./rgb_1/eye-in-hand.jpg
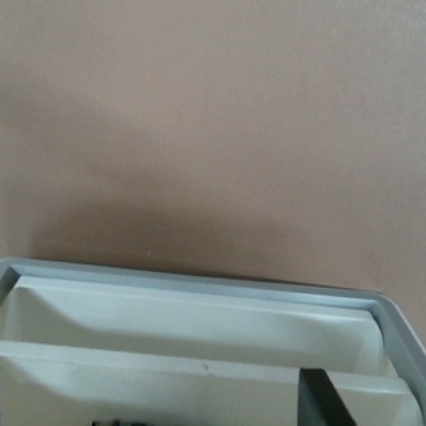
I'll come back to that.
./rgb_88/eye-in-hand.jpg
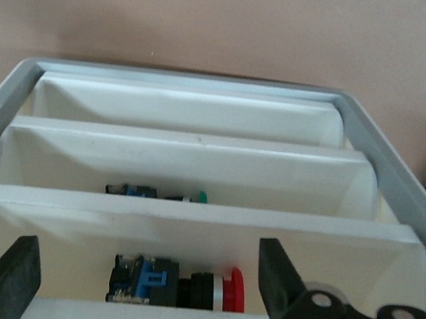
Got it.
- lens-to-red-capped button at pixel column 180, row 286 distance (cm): 21.7
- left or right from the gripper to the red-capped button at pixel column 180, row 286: right
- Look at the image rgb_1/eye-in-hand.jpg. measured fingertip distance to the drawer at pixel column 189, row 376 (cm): 13.2
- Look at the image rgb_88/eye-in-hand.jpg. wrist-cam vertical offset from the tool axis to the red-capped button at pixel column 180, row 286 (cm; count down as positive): 4.1
